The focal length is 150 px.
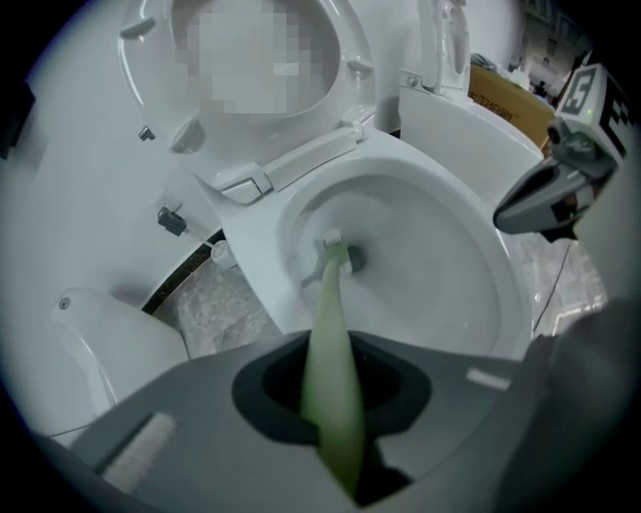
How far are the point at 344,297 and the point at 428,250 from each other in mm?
204

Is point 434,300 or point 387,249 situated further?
point 387,249

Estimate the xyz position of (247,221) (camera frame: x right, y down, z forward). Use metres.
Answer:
(-0.117, -0.051, 0.218)

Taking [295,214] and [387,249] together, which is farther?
[387,249]

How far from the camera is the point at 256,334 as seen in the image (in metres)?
0.531

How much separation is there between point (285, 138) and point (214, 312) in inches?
29.55

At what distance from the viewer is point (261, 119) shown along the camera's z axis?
0.147m

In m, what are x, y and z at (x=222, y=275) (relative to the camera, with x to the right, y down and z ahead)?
(-0.494, 0.100, 0.663)

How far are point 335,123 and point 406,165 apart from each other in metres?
0.146

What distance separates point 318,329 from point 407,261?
0.306m

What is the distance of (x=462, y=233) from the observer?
7.89 inches

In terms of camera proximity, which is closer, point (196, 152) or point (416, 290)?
point (196, 152)

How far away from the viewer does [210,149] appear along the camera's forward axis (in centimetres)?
15.1

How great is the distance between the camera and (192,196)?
0.469 meters

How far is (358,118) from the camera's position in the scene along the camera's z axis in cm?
21.5

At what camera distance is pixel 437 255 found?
0.256 meters

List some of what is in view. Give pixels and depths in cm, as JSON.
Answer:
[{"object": "handle", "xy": [331, 331], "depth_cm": 8.9}]

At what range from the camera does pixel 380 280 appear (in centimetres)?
36.6
